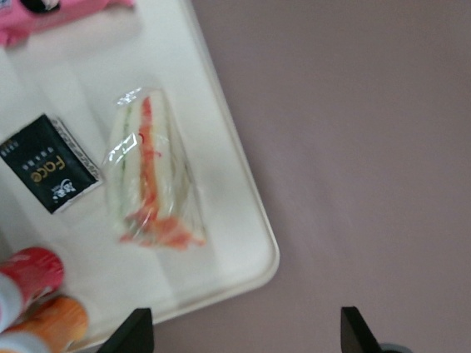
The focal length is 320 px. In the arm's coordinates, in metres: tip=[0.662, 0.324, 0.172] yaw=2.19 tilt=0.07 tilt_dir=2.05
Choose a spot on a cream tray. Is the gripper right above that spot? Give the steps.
Cream tray: at (241, 208)
Where the gripper would land: (249, 229)
Error right in the picture ≈ -0.007 m
Error up in the picture ≈ 0.022 m
Picture right, in the arm's axes = (cos(yaw), sin(yaw)) = (cos(2.19), sin(2.19)) = (-0.580, 0.814)
Picture up, in the arm's axes = (-sin(yaw), cos(yaw)) = (-0.814, -0.580)
Move = error right * picture right + error up * picture up = -0.007 * (-0.580, 0.814) + 0.022 * (-0.814, -0.580) = (-0.014, -0.018) m
Goal = tip + move = (0.662, 0.324) + (-0.014, -0.018) = (0.648, 0.306) m
Length of the move = sqrt((-0.014)^2 + (-0.018)^2) = 0.023 m
Lined up (within 0.02 m)? 0.023 >= 0.02, so no
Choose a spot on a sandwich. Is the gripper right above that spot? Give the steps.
Sandwich: at (151, 175)
Where the gripper would land: (249, 229)
Error right in the picture ≈ -0.070 m
Error up in the picture ≈ 0.062 m
Picture right, in the arm's axes = (cos(yaw), sin(yaw)) = (cos(2.19), sin(2.19)) = (-0.580, 0.814)
Picture up, in the arm's axes = (-sin(yaw), cos(yaw)) = (-0.814, -0.580)
Move = error right * picture right + error up * picture up = -0.070 * (-0.580, 0.814) + 0.062 * (-0.814, -0.580) = (-0.010, -0.093) m
Goal = tip + move = (0.662, 0.324) + (-0.010, -0.093) = (0.652, 0.231) m
Length of the move = sqrt((-0.010)^2 + (-0.093)^2) = 0.094 m
Lined up (within 0.02 m)? 0.094 >= 0.02, so no
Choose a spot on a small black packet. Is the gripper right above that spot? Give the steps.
Small black packet: at (50, 175)
Where the gripper would land: (249, 229)
Error right in the picture ≈ -0.172 m
Error up in the picture ≈ 0.061 m
Picture right, in the arm's axes = (cos(yaw), sin(yaw)) = (cos(2.19), sin(2.19)) = (-0.580, 0.814)
Picture up, in the arm's axes = (-sin(yaw), cos(yaw)) = (-0.814, -0.580)
Move = error right * picture right + error up * picture up = -0.172 * (-0.580, 0.814) + 0.061 * (-0.814, -0.580) = (0.050, -0.175) m
Goal = tip + move = (0.662, 0.324) + (0.050, -0.175) = (0.712, 0.149) m
Length of the move = sqrt(0.050^2 + (-0.175)^2) = 0.182 m
Lined up (within 0.02 m)? 0.182 >= 0.02, so no
